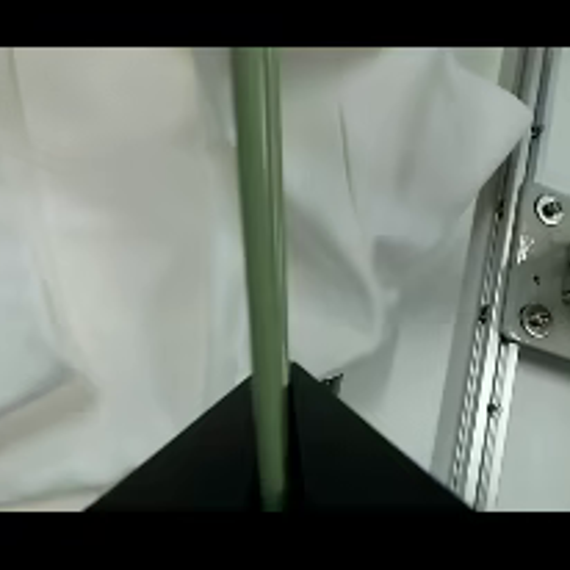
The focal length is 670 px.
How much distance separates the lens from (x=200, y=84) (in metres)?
0.359

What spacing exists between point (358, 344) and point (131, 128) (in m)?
0.160

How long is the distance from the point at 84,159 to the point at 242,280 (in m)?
0.100

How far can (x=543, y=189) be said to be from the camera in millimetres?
394

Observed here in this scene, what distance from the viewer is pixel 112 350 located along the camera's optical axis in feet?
1.025

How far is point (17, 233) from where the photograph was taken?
31.1 cm

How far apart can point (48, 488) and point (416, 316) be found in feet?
0.679

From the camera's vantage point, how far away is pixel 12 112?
1.063 feet

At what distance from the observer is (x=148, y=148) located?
342mm

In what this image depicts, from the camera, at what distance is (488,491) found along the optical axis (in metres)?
0.349

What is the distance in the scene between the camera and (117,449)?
0.967ft

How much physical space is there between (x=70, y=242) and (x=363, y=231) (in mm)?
146

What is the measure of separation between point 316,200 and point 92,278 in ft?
0.389

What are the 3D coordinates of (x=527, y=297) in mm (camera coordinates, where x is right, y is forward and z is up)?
(134, 373, -7)

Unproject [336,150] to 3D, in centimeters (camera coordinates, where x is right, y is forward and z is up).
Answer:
(2.7, 35.6, 7.2)

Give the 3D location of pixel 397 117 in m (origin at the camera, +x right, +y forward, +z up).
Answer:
(0.061, 0.365, 0.091)

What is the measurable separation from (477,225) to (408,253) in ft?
0.201

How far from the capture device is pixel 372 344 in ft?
1.097
